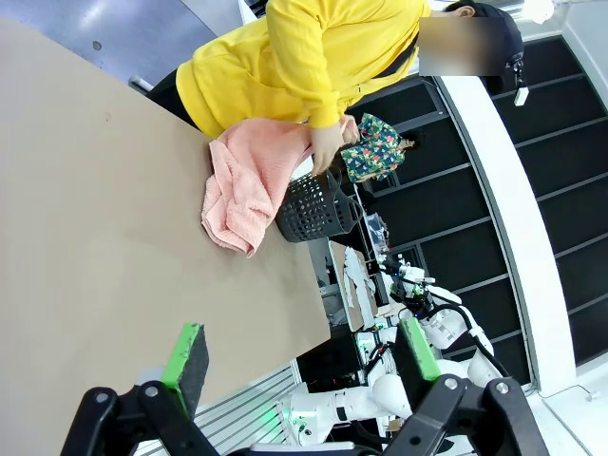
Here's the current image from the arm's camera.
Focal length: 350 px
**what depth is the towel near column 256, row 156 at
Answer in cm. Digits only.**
83.6

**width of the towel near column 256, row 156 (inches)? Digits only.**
7.9

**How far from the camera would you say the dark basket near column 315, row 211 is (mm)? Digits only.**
1043

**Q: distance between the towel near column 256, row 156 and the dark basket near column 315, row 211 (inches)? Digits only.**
11.2

